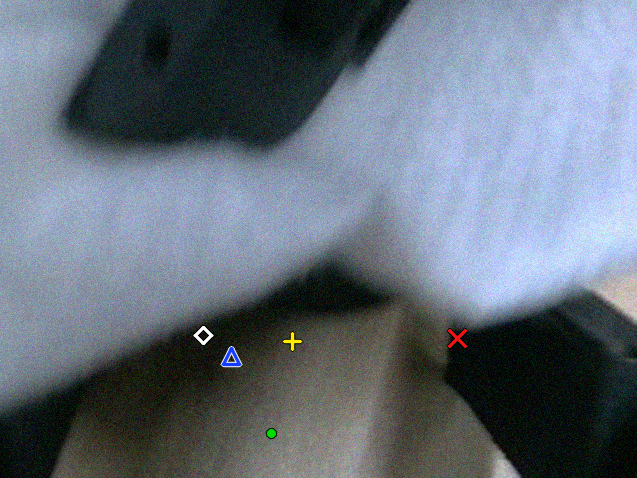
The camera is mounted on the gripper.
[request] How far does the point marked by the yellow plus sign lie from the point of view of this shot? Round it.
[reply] 11 centimetres.
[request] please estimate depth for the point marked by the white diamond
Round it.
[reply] 11 centimetres.
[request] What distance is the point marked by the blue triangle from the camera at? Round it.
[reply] 11 centimetres.
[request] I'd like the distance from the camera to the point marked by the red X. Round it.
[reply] 10 centimetres.
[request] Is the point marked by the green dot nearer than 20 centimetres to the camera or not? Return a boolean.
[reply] True
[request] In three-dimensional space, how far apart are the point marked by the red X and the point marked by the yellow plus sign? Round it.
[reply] 3 centimetres.
